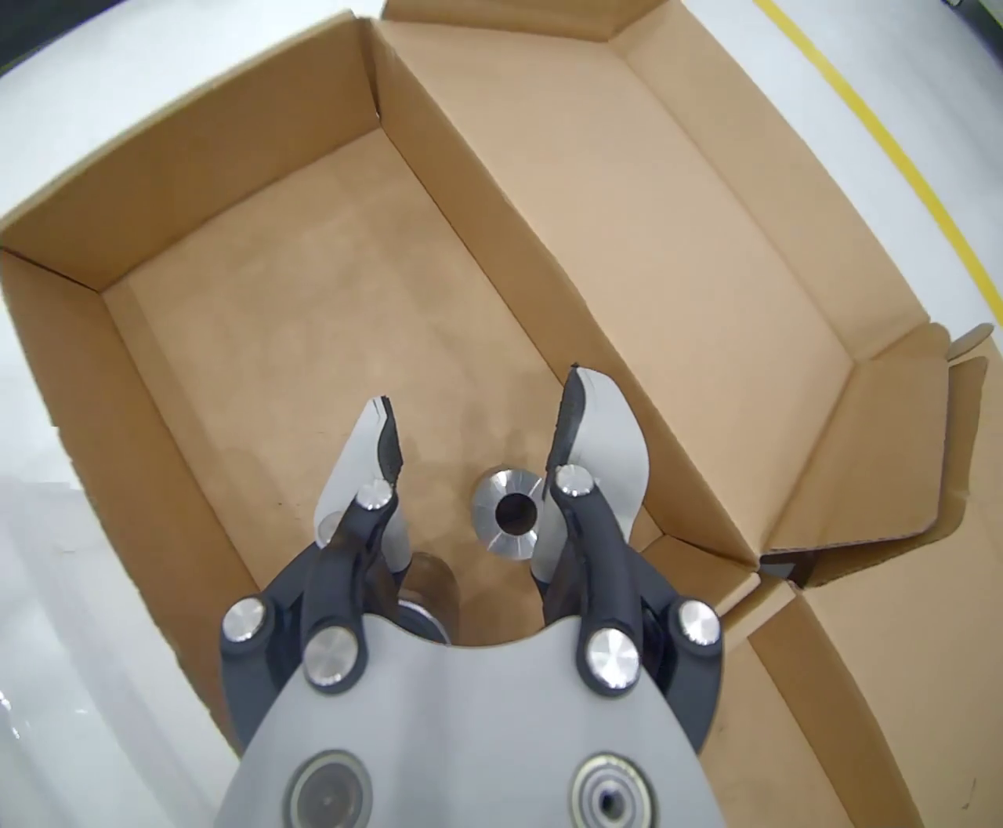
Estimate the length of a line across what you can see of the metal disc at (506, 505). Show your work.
Actual span ≈ 4.6 cm
Endpoints: (499, 554), (512, 468)
Span in the image = sqrt((512 - 499)^2 + (554 - 468)^2) = 87 px
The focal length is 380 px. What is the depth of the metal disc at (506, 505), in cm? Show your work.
Depth = focal length * actual span / span in the image = 380 * 4.6 / 87 = 20.1 cm
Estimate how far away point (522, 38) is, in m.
0.215
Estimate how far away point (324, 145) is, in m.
0.220
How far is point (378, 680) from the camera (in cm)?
5.5
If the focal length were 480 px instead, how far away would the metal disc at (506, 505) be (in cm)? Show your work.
Depth = focal length * actual span / span in the image = 480 * 4.6 / 87 = 25.4 cm
